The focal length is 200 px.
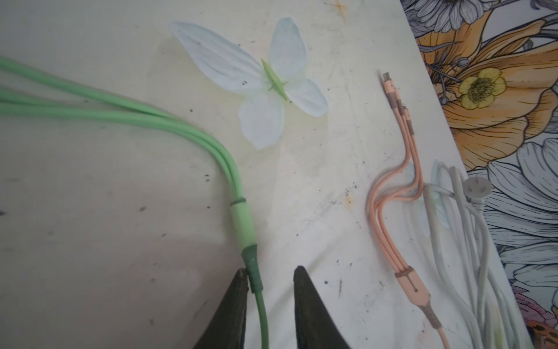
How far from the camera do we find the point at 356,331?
0.14 m

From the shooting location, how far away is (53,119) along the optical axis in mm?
77

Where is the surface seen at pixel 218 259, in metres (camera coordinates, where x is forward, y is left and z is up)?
(0.099, 0.027, -0.043)

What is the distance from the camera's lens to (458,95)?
372 millimetres

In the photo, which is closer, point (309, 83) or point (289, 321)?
point (289, 321)

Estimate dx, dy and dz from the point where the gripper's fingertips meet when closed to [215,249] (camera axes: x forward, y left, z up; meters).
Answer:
(0.005, 0.028, 0.012)

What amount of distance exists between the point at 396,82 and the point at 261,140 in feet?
0.76

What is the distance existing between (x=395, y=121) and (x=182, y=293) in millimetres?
259

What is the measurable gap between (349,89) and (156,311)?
211 mm

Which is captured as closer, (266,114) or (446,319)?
(266,114)

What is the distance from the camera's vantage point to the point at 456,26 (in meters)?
0.34

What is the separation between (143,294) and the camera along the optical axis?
0.266ft

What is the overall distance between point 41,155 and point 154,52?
0.06m

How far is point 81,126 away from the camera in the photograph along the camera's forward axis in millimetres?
81

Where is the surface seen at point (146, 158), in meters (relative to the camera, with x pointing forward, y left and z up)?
(0.091, 0.058, 0.004)

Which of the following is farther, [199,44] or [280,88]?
[280,88]

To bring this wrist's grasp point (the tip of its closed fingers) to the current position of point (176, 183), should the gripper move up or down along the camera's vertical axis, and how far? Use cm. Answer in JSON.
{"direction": "up", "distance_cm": 4.4}

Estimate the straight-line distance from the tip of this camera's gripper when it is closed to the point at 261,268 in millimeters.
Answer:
16

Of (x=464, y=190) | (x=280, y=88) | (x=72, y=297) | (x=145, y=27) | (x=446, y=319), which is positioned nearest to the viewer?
(x=72, y=297)

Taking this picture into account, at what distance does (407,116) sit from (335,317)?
224mm

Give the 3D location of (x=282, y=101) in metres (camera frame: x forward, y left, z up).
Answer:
(0.143, -0.008, 0.046)

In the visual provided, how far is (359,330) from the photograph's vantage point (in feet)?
0.46

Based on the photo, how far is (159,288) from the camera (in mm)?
84

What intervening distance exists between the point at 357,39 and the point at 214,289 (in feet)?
0.85

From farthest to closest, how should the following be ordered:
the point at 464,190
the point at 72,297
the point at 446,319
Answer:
the point at 464,190
the point at 446,319
the point at 72,297

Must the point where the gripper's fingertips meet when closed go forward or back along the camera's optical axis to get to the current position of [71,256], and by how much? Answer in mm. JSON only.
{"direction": "back", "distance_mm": 22}

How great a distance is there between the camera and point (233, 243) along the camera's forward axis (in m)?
0.10
